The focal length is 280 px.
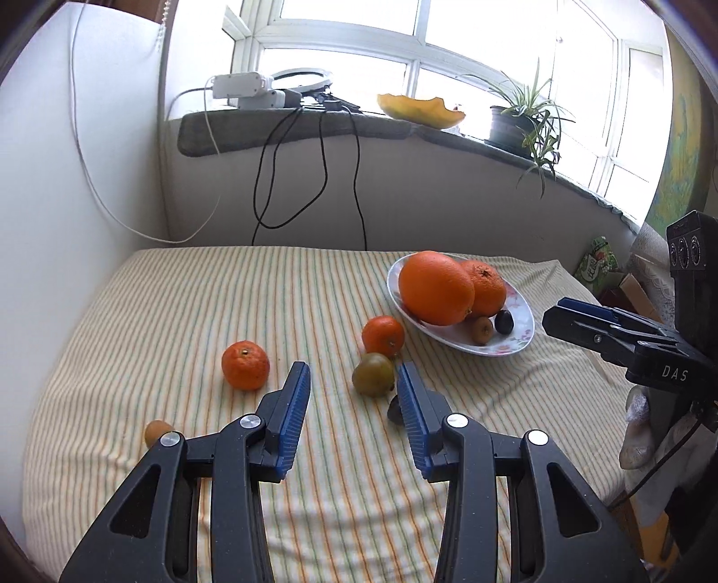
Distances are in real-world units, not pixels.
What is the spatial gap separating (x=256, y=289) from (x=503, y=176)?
54.9cm

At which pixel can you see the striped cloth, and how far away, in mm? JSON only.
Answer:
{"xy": [179, 314], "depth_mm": 246}

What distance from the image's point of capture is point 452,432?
71 mm

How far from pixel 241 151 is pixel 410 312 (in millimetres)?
391

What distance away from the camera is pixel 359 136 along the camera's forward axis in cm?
41.9

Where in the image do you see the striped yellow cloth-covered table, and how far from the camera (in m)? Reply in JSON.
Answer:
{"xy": [203, 314], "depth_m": 0.253}

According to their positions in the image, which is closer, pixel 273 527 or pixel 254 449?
pixel 254 449

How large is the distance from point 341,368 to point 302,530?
0.14 m

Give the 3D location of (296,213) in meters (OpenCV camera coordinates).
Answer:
(-0.104, -0.152, 0.475)

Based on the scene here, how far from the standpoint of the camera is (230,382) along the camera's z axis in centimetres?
18.8

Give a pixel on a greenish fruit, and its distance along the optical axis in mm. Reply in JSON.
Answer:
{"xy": [372, 374], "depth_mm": 202}

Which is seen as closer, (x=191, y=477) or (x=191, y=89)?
(x=191, y=477)

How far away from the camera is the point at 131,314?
23.1 centimetres

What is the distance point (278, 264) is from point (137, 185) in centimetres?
29.4

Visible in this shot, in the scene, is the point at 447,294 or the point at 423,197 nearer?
the point at 447,294

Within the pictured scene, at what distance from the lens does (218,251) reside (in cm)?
34.6

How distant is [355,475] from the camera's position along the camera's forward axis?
0.508 ft

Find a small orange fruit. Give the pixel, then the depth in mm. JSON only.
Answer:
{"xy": [154, 431], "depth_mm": 131}

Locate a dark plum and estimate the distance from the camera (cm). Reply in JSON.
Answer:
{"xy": [504, 323], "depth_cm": 26.4}

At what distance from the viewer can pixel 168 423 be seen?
156mm

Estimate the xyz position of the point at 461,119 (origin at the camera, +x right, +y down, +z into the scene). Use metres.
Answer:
(0.222, -0.365, 0.447)

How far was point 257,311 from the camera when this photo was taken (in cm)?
27.0
